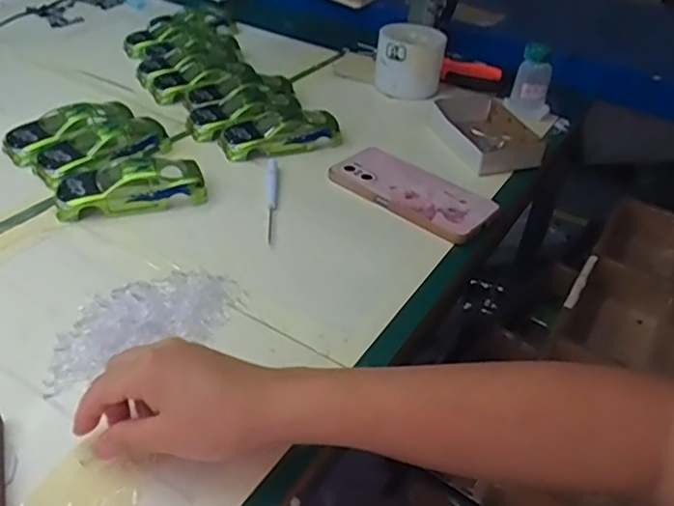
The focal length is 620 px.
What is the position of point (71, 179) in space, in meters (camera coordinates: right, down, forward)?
(-0.233, -0.065, 0.548)

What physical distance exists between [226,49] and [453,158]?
1.163ft

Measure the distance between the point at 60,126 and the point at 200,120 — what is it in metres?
0.137

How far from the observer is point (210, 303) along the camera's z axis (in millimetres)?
467

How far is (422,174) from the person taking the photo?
613 millimetres

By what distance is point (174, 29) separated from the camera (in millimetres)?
827

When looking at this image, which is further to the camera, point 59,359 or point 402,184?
point 402,184

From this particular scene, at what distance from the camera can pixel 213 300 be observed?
0.469 meters

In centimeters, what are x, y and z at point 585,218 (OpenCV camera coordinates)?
(76.5, -10.5, 191.5)

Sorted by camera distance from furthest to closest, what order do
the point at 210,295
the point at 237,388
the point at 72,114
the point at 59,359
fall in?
the point at 72,114 > the point at 210,295 > the point at 59,359 > the point at 237,388

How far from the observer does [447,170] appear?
0.656 metres

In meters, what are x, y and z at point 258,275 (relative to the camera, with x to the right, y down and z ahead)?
(-0.063, 0.018, 0.498)

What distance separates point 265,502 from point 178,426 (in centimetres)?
6.6

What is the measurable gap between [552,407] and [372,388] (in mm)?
93

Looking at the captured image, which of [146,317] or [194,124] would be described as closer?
[146,317]

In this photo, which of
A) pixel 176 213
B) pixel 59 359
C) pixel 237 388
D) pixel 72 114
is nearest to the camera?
pixel 237 388

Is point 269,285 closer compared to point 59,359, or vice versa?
point 59,359

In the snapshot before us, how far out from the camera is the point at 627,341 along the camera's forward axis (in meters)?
0.617

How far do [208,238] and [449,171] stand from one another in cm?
26.8

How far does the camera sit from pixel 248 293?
0.482 metres

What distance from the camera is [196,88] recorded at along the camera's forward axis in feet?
2.354

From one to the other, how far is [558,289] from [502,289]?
496 millimetres

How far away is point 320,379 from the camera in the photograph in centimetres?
34.7
